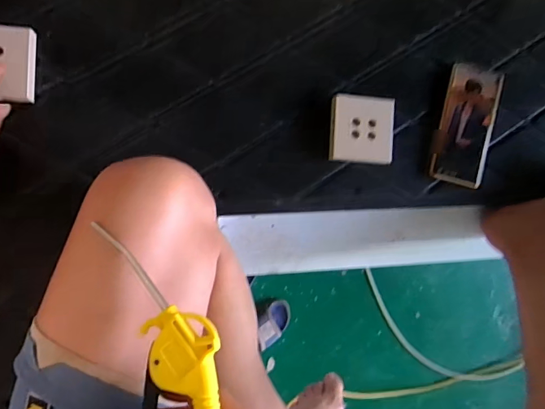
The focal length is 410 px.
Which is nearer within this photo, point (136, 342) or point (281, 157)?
point (136, 342)

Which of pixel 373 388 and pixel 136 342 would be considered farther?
pixel 373 388

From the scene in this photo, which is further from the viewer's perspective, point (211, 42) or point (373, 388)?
point (373, 388)

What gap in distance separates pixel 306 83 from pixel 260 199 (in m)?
0.166

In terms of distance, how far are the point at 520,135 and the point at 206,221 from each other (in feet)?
1.679

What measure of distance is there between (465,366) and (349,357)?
16.53 inches

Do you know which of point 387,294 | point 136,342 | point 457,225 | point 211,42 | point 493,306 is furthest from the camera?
point 387,294

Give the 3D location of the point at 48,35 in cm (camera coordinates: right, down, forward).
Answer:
(-26.9, -20.2, 49.2)

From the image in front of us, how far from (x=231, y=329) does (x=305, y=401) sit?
1.135 feet

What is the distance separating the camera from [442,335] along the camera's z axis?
57.96 inches

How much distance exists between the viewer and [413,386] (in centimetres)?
147.5

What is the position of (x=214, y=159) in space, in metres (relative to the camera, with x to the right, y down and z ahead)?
(-0.073, -0.057, 0.516)

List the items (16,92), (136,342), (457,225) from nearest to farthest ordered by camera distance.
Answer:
1. (136,342)
2. (16,92)
3. (457,225)

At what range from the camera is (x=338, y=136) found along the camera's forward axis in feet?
1.727

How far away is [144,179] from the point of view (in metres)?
0.362

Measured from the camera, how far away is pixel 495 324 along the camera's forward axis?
4.505 ft

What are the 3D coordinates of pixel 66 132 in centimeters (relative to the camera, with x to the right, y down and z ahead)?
(-24.9, -8.7, 49.7)

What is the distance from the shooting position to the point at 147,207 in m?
0.354

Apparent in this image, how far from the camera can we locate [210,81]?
527mm

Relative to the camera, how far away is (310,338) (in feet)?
4.504

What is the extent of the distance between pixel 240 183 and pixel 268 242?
0.098 metres

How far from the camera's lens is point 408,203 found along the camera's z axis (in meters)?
0.582

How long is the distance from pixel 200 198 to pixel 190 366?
0.528 feet
